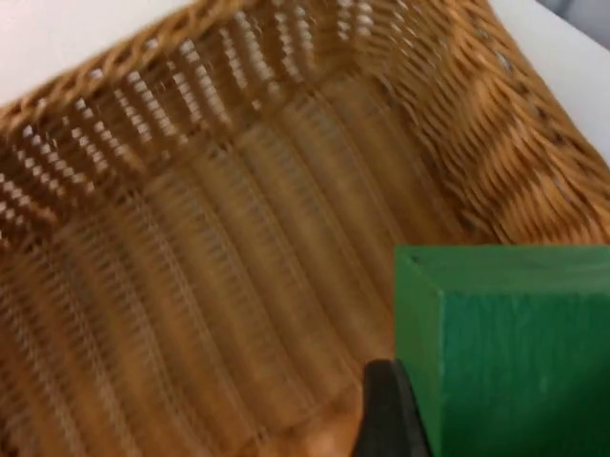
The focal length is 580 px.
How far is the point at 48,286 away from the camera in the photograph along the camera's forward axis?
26.8 cm

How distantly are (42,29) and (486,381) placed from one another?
31.1 centimetres

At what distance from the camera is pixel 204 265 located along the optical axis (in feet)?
0.872

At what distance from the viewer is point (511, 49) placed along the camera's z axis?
22.2 centimetres

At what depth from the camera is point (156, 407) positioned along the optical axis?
0.252 meters

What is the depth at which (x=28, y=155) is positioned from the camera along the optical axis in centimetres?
24.1

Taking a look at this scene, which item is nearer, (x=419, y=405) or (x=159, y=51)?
(x=419, y=405)

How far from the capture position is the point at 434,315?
0.086 meters

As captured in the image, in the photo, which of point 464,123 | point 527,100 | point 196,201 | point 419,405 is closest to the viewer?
point 419,405

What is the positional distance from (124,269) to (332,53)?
139 mm

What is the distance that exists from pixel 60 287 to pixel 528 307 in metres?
0.235

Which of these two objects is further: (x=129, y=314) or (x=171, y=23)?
(x=129, y=314)

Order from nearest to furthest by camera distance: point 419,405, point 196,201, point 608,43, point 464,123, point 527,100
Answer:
point 419,405, point 527,100, point 464,123, point 196,201, point 608,43

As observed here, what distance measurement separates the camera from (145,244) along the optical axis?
27.0cm

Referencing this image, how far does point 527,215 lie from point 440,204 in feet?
0.132

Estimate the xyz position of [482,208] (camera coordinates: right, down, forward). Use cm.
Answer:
(7.9, -1.6, 25.7)

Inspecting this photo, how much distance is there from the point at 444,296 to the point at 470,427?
1.9 cm

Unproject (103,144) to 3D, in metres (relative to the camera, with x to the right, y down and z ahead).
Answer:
(-0.087, -0.044, 0.254)

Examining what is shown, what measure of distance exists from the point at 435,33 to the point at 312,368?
151 mm

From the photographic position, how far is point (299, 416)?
24.6 centimetres

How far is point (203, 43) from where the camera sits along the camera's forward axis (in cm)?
23.8

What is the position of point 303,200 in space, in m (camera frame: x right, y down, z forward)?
(0.000, -0.021, 0.269)
